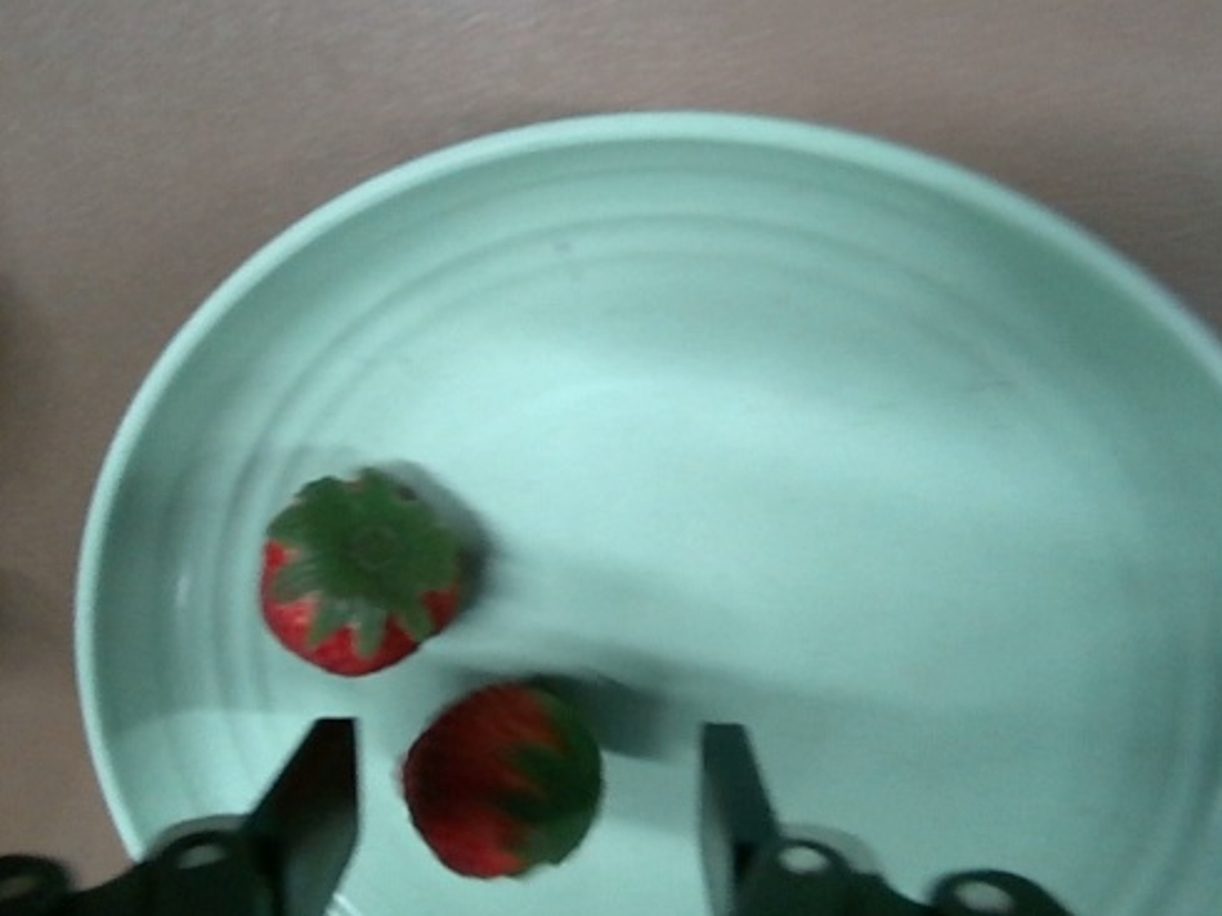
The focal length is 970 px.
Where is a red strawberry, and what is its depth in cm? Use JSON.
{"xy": [506, 767], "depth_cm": 15.6}
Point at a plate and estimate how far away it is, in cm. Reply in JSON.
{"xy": [837, 456], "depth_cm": 15.3}
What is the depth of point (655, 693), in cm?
17.2
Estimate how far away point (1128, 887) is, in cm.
15.7
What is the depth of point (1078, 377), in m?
0.134
